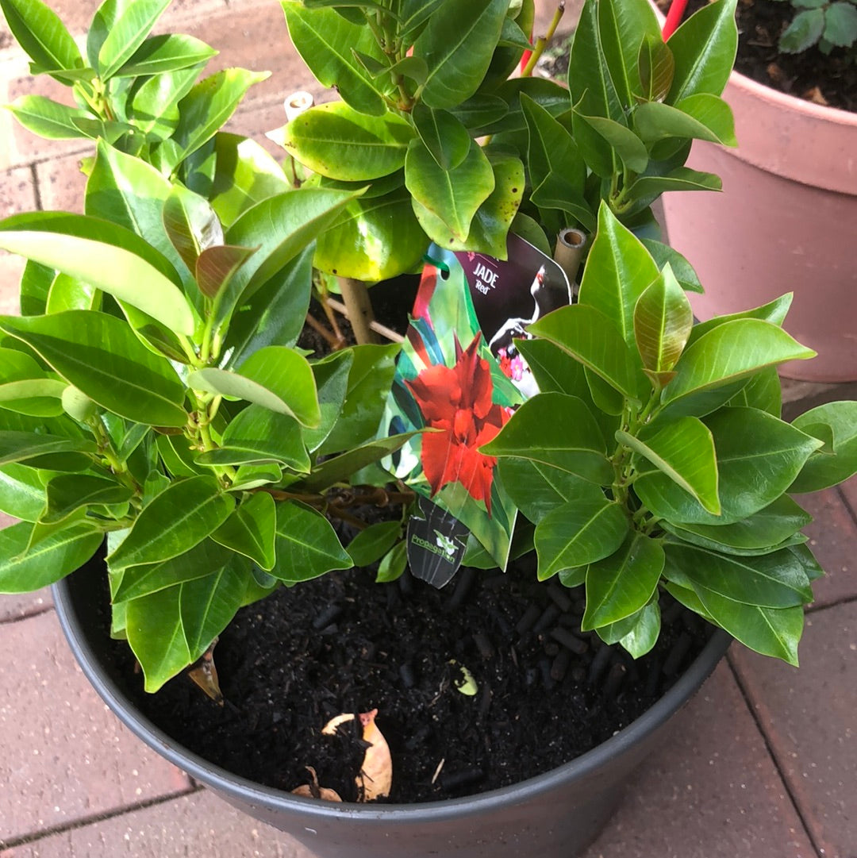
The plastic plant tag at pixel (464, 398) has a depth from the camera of 0.570 m.
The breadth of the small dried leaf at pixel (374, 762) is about 0.014 m.
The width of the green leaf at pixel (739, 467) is 0.039 m.
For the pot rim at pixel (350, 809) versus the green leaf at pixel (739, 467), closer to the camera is the green leaf.
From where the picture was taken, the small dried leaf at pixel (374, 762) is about 0.634 m away.
